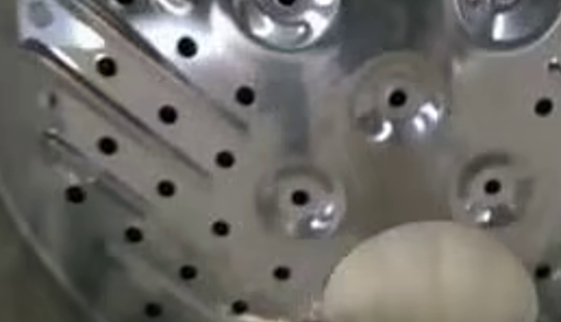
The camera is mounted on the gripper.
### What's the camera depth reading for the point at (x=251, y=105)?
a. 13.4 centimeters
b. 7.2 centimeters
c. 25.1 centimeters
c.

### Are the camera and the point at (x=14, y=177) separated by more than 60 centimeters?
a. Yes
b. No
b.

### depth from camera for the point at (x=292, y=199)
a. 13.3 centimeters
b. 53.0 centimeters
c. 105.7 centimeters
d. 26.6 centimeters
d.

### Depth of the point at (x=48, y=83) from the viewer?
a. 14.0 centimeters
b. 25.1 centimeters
b.

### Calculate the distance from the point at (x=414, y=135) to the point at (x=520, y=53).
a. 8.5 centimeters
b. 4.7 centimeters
b.

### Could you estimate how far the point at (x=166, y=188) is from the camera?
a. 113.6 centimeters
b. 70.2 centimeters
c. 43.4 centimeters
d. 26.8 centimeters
d.

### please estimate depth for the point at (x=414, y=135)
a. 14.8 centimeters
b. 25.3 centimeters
b.

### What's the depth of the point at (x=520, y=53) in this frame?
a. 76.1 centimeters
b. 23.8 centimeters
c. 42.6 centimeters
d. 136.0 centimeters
b.

